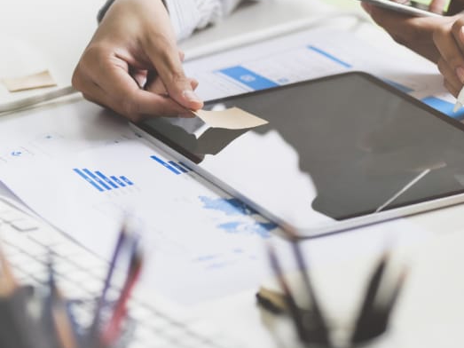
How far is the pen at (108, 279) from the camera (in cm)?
159.0
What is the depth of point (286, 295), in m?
1.623
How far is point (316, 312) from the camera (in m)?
1.616
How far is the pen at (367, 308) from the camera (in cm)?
162.1
